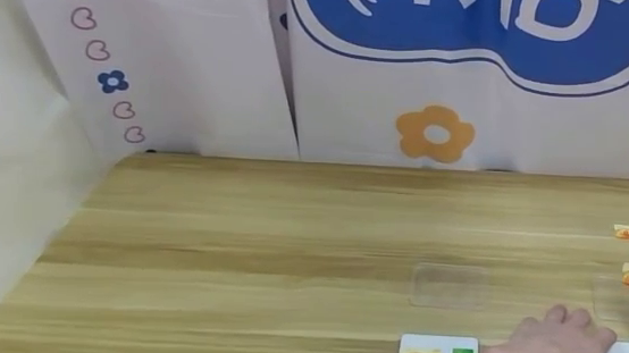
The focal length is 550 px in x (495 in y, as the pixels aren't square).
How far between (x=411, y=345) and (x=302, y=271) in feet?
0.52

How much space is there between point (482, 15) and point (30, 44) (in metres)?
0.46

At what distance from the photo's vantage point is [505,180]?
0.70 m

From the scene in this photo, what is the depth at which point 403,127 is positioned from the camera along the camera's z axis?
696 millimetres

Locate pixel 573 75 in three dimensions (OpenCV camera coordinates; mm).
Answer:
(285, -128, 569)

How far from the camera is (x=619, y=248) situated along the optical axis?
58.9cm

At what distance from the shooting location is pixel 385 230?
2.115 feet

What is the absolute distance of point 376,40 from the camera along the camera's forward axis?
615 millimetres

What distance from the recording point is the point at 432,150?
72.3 cm

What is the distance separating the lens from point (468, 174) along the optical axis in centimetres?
70.4

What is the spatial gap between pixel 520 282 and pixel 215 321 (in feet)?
1.04

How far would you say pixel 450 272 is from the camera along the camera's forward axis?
1.933 feet

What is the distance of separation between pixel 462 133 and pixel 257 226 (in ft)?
0.92

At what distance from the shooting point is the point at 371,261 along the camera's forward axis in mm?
616

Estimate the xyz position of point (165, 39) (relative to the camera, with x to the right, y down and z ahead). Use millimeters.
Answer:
(-165, -175, 711)

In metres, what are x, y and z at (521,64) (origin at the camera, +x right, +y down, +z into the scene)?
(0.227, -0.142, 0.586)
